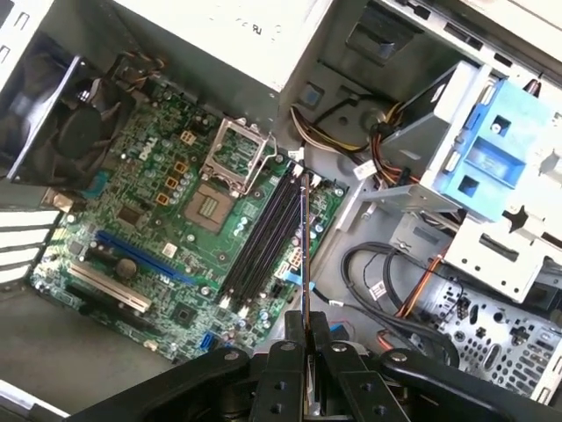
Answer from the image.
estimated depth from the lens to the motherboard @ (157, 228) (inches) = 14
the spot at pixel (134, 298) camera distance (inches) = 13
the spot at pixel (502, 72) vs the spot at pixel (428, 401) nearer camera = spot at pixel (428, 401)
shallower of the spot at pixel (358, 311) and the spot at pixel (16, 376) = spot at pixel (16, 376)
